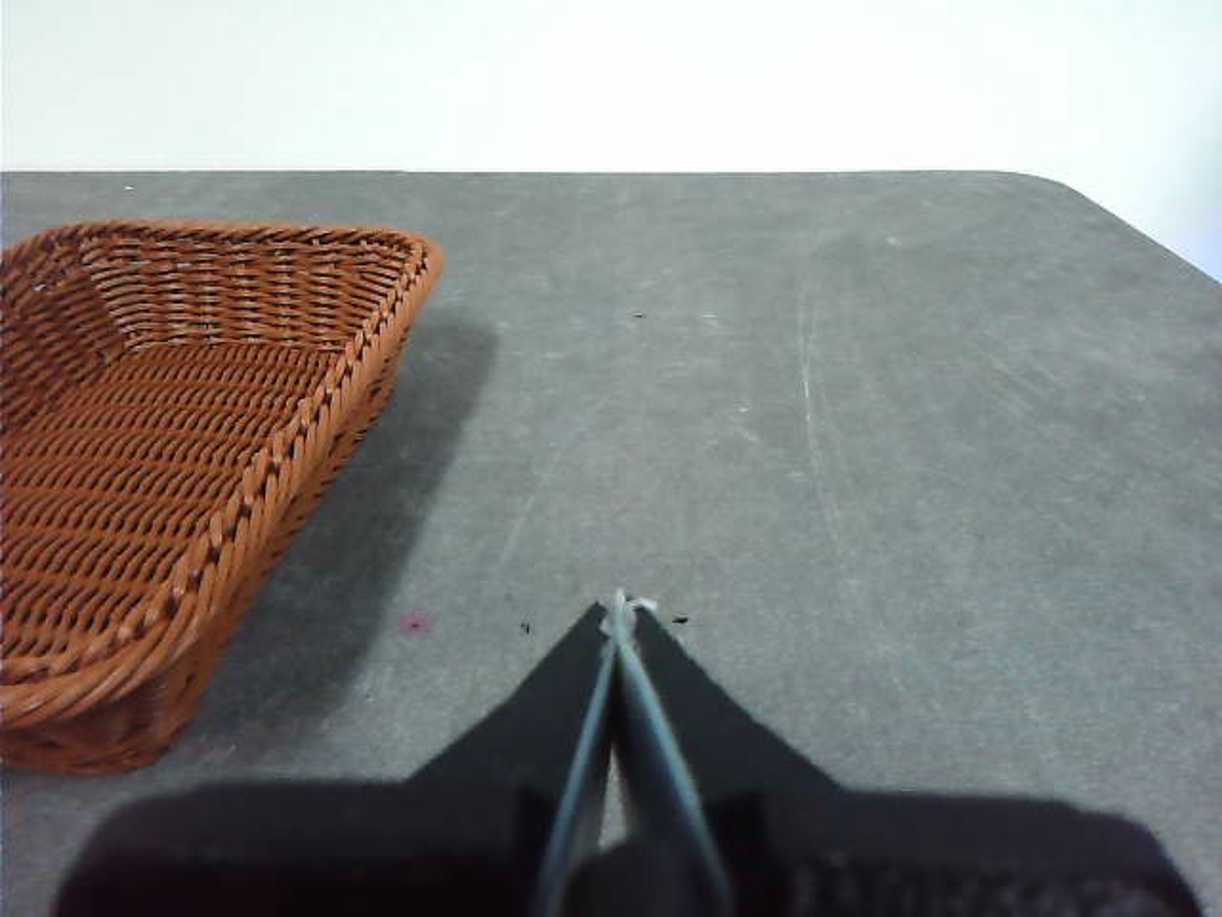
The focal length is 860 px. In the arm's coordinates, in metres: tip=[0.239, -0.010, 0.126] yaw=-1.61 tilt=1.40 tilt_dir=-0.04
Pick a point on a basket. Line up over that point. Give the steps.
Basket: at (172, 461)
Going straight down, the gripper lands: below the picture
Gap right in the picture: about -0.178 m
Gap up in the picture: about 0.200 m
Picture right, in the arm's axes = (cos(yaw), sin(yaw)) = (cos(-1.61), sin(-1.61)) = (-0.039, -0.999)
Picture up, in the arm's axes = (-sin(yaw), cos(yaw)) = (0.999, -0.039)
Move = gap right * picture right + gap up * picture up = -0.178 * (-0.039, -0.999) + 0.200 * (0.999, -0.039) = (0.207, 0.170) m
Goal = tip + move = (0.239, -0.010) + (0.207, 0.170) = (0.446, 0.160) m
Distance to move = sqrt(0.207^2 + 0.170^2) = 0.268 m
Lined up before the move (within 0.02 m)? 0.268 >= 0.02, so no
